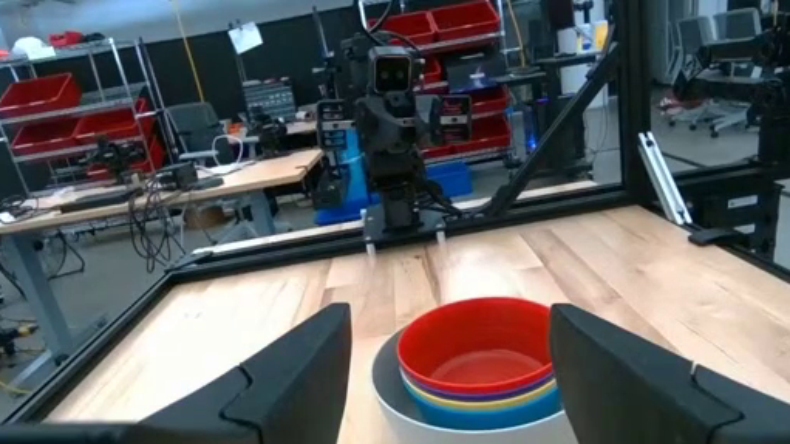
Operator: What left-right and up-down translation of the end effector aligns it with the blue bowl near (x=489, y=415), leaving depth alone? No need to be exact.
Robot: 4 cm to the right; 14 cm down.
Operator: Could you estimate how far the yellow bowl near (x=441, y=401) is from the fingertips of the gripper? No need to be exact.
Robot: 21 cm.
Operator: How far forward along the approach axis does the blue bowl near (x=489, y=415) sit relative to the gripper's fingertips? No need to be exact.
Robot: 14 cm.
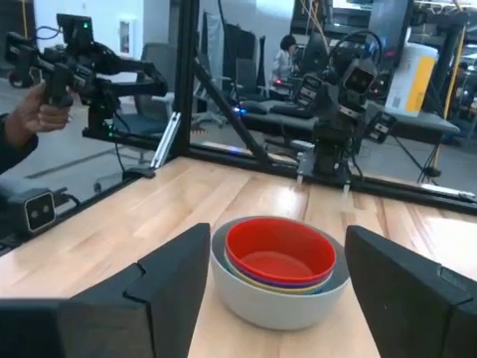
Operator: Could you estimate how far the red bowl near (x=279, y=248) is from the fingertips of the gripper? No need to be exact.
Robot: 31 cm.
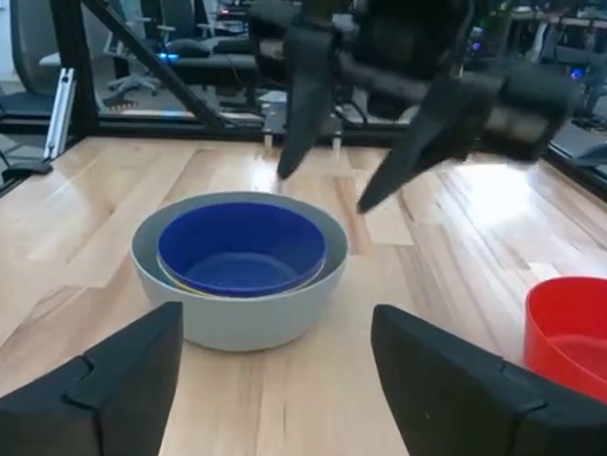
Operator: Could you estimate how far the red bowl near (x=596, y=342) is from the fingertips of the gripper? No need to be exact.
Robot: 31 cm.
